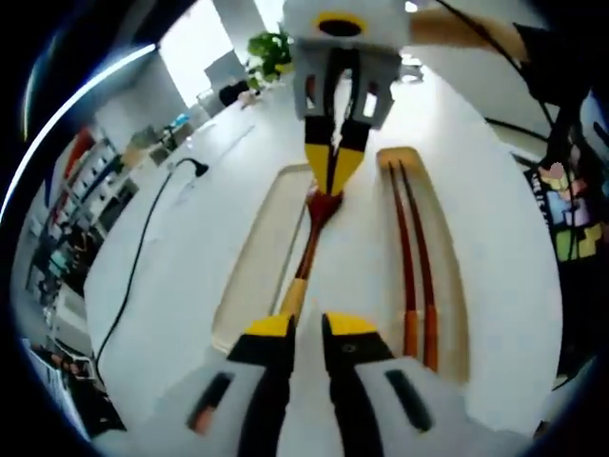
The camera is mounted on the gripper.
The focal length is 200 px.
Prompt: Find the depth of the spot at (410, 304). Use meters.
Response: 0.119m

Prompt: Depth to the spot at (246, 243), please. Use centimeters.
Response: 20.9cm

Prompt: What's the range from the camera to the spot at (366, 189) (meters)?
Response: 0.209m

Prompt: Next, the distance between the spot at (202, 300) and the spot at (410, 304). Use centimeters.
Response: 19.7cm

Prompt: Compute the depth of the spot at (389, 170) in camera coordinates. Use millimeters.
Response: 216mm

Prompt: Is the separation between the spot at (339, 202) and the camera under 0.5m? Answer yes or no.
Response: Yes

